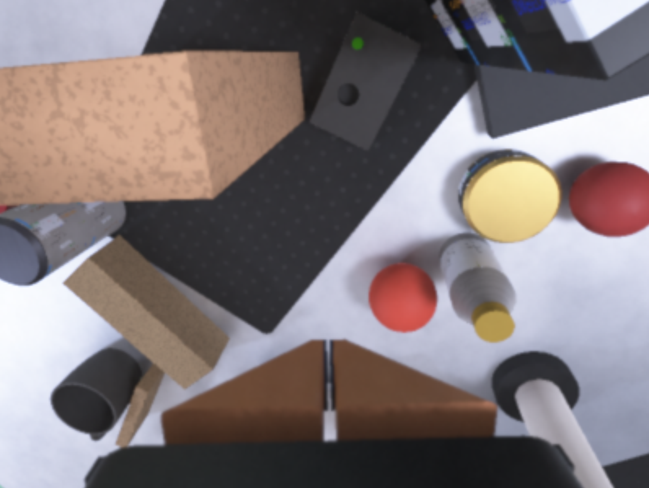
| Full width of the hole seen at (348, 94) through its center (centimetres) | 1.9 centimetres |
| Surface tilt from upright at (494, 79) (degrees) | 90 deg |
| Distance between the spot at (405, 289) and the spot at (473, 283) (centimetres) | 6.7 centimetres |
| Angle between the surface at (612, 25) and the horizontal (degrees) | 0 deg |
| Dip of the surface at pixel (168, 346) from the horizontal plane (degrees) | 0 deg |
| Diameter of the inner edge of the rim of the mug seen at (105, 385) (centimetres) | 7.8 centimetres |
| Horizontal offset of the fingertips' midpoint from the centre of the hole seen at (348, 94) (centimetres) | 5.3 centimetres |
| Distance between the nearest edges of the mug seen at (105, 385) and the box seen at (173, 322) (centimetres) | 7.8 centimetres |
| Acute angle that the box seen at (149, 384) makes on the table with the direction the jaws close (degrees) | 64 deg |
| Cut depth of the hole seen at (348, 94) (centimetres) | 1.5 centimetres |
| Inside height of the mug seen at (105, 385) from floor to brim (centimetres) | 6.5 centimetres |
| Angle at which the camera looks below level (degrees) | 63 deg |
